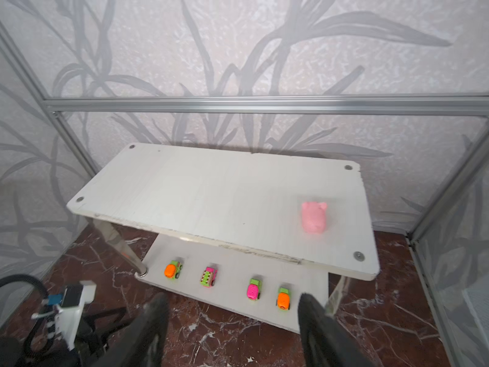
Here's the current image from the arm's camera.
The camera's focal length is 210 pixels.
From the camera's perspective, if the gripper moves sideways to knock the pink pig seen at (312, 209) aside, is the gripper side farthest from the pink pig seen at (312, 209) its right or left?
left
Fill the blank with right or left so the sentence is correct for the camera view: 'The gripper is not to the ___ of the pink pig seen at (312, 209).'
right
